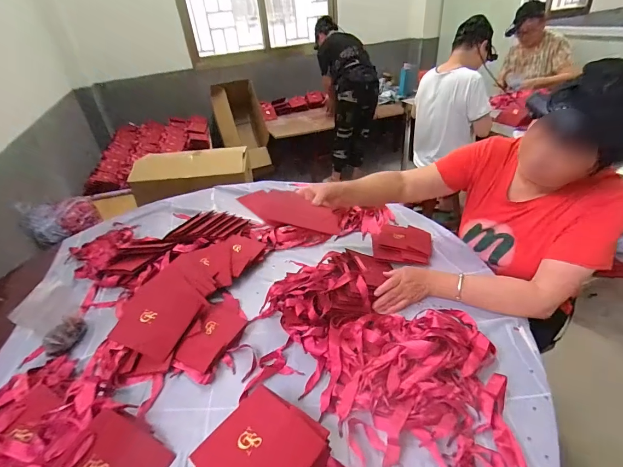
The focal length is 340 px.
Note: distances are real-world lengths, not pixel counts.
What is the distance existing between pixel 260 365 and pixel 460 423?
1.198 ft

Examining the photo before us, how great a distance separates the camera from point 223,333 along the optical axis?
728 millimetres

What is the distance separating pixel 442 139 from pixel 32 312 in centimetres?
166.0

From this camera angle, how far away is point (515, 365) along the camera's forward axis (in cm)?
62.8

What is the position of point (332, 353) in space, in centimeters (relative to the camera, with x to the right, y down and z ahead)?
(3.9, 22.9, 64.6)

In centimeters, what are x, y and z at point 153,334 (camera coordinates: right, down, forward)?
(-33.6, 21.5, 71.8)

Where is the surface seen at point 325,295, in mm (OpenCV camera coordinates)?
(30, 133, 725)

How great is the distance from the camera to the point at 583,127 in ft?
1.781

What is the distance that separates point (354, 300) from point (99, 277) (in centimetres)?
69.5

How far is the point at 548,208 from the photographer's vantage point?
74.2 centimetres

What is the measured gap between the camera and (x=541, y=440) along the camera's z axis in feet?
1.700

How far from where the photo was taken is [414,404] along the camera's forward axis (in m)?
0.555

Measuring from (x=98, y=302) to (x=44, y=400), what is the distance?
0.304 m

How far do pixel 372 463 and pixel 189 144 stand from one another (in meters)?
2.567

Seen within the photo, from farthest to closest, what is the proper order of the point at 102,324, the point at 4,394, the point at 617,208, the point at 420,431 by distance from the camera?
1. the point at 102,324
2. the point at 617,208
3. the point at 4,394
4. the point at 420,431

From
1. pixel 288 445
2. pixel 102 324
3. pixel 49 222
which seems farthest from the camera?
pixel 49 222

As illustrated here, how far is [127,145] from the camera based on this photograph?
2437 mm

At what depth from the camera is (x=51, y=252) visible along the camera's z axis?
1044mm

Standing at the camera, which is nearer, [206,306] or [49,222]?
[206,306]

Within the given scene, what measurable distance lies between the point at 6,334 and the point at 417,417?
937 millimetres

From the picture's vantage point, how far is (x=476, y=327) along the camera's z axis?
670 millimetres

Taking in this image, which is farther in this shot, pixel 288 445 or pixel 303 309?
pixel 303 309

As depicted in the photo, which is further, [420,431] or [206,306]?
[206,306]
